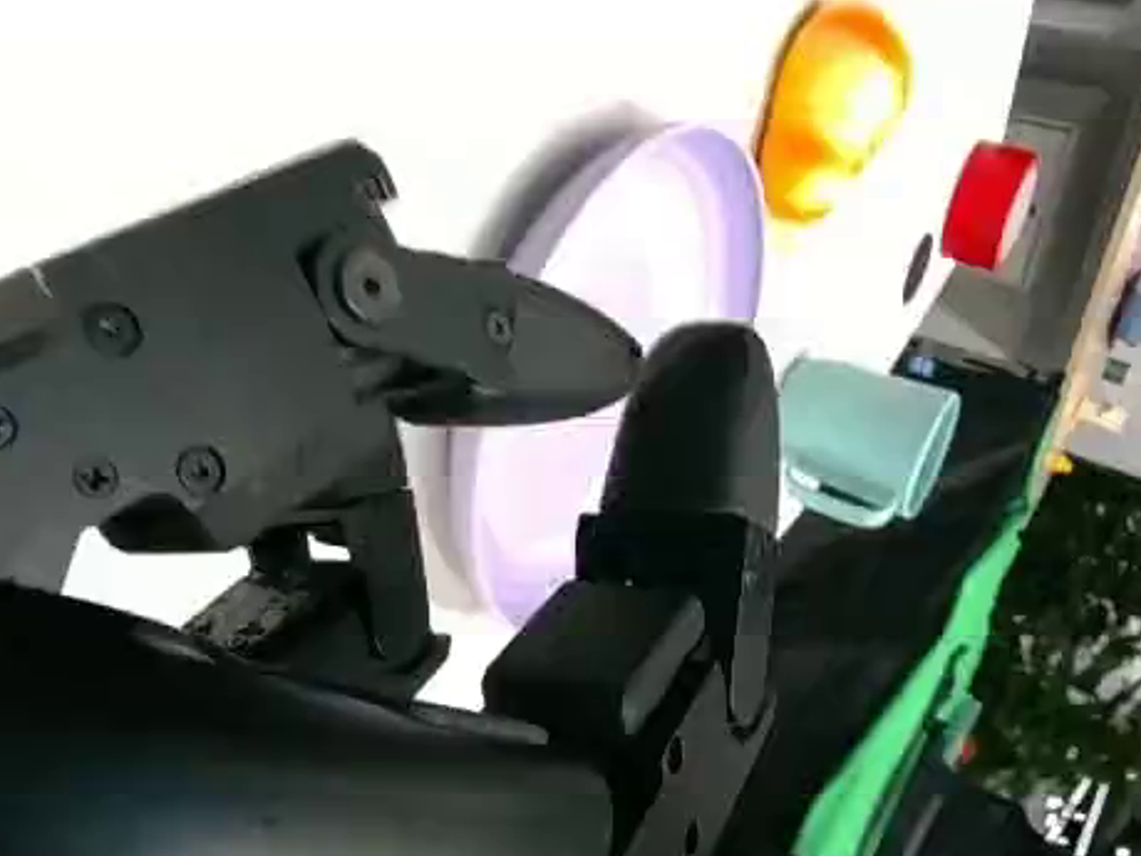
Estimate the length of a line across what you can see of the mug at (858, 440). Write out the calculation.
Real span ≈ 9.3 cm
Edges: (838, 521), (876, 372)
Apparent span = √((876 - 838)² + (521 - 372)²) = 154 px
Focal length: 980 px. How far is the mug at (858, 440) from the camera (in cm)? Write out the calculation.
Depth = focal length × real span / apparent span = 980 × 9.3 / 154 = 59.2 cm
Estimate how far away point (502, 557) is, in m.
0.357
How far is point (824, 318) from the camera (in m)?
0.611
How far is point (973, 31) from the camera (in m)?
0.650
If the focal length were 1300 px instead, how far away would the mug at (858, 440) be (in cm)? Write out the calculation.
Depth = focal length × real span / apparent span = 1300 × 9.3 / 154 = 78.5 cm
